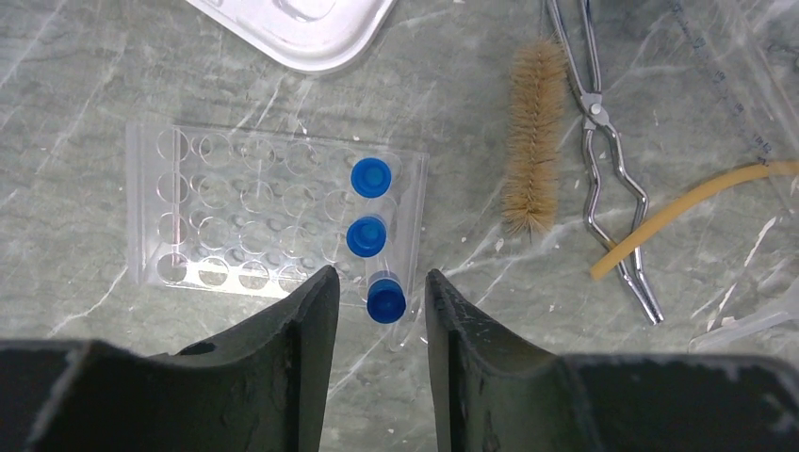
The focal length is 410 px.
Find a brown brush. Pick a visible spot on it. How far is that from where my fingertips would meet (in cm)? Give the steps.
Where the fingertips would meet: at (381, 276), depth ≈ 14.9 cm
Brown brush: at (539, 65), depth ≈ 18.8 cm
Ahead = object depth - fingertip depth = 18.8 - 14.9 = 3.9 cm
Right of the fingertips ≈ 7.2 cm
Down from the fingertips ≈ -9.3 cm
Total distance = √(ahead² + right² + down²) = √(3.9² + 7.2² + (-9.3)²) = 12.4 cm
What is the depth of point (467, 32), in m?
0.202
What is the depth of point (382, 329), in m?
0.233
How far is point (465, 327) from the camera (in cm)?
9.0
